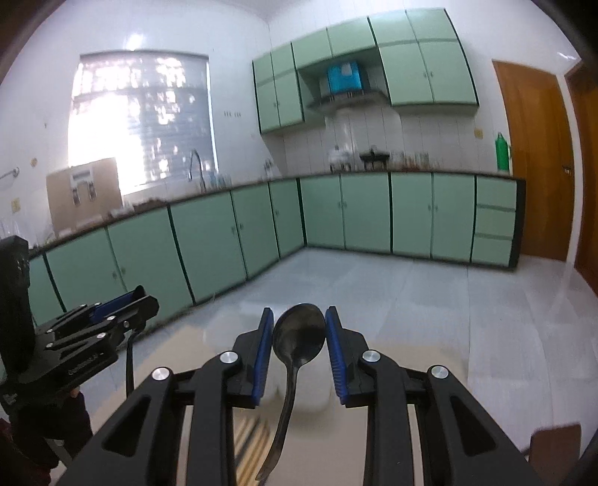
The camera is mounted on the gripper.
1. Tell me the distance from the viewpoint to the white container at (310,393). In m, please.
0.27
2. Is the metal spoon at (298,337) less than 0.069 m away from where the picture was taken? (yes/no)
No.
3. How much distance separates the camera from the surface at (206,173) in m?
1.95
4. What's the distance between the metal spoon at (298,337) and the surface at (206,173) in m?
2.20
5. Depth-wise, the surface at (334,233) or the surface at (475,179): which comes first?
surface at (475,179)
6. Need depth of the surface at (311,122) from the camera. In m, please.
2.16
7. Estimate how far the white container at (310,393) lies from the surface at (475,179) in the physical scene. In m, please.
1.80
